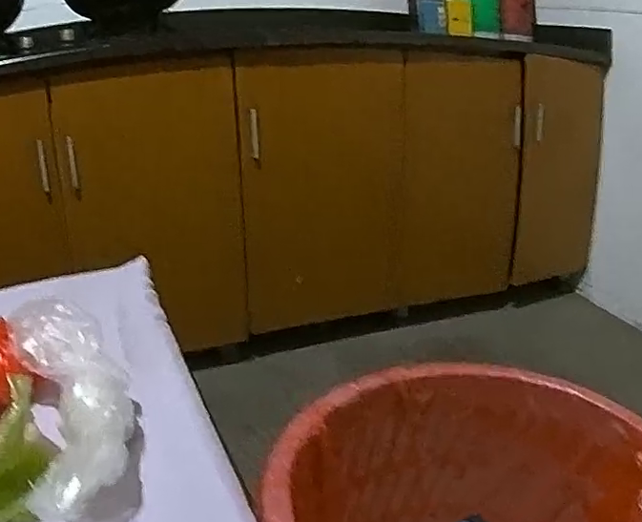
- From the camera's point of view, is the point at <204, 342> or the basket at pixel <495, 467> farther away?
- The point at <204, 342>
- Distance from the point at <571, 349> to the basket at pixel <495, 467>?
- 1.20 metres
- Which one is farther, camera-wise: the point at <571, 349> or the point at <301, 145>?
- The point at <571, 349>
- Estimate how far from the lens the point at <237, 22> is.
- 1.68 metres
- From the point at <237, 22>, how far is the point at <462, 58>?
- 0.69 metres
